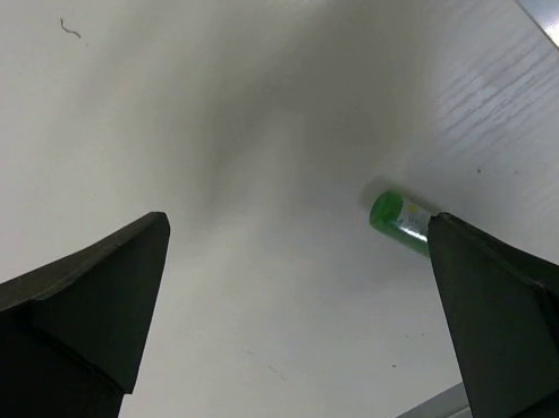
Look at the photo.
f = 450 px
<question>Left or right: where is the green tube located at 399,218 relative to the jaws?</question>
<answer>right</answer>
